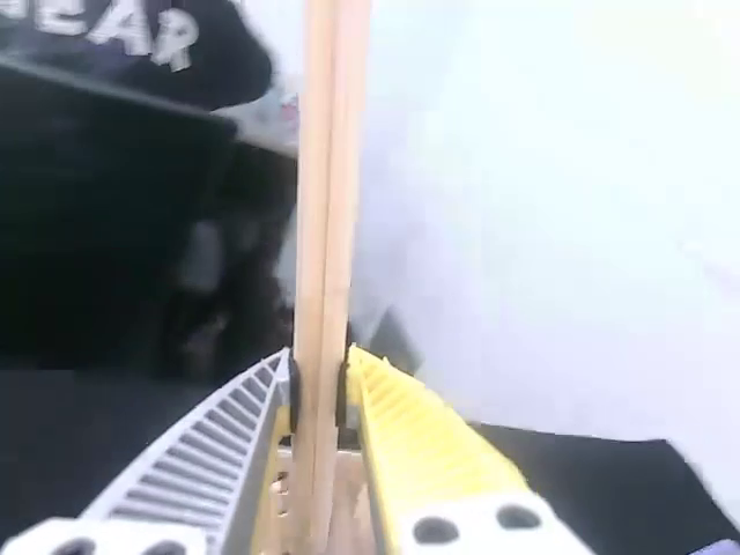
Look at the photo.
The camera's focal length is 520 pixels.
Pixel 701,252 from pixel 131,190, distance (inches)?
Looks like 27.3 in.

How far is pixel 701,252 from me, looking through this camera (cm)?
The camera is 63.0 cm from pixel 701,252.

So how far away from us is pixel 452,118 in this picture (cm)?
It's about 108.4 cm away.

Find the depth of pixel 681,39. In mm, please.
664 mm, roughly.

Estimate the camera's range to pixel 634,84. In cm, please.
72.2 cm, roughly.

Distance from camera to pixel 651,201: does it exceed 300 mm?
Yes.

